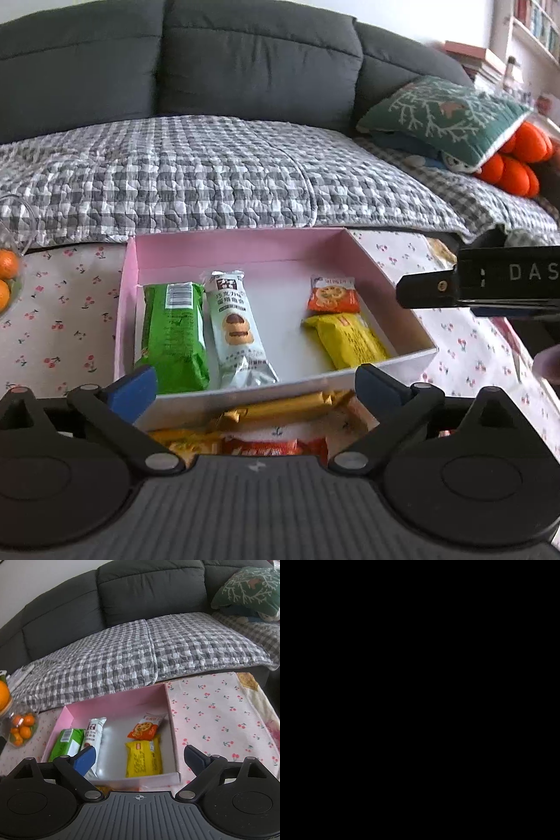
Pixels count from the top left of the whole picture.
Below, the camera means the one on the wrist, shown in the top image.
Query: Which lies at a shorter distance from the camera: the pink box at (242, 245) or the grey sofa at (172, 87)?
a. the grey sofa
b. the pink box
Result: b.
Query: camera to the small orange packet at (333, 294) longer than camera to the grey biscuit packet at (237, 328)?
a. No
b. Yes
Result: b.
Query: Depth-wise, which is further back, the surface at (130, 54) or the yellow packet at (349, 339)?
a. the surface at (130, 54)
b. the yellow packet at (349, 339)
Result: a.
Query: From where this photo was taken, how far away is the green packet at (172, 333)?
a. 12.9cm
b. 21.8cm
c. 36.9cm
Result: b.
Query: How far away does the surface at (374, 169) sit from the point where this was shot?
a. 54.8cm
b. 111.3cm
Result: a.
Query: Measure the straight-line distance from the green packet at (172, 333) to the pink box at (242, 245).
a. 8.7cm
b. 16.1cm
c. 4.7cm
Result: b.
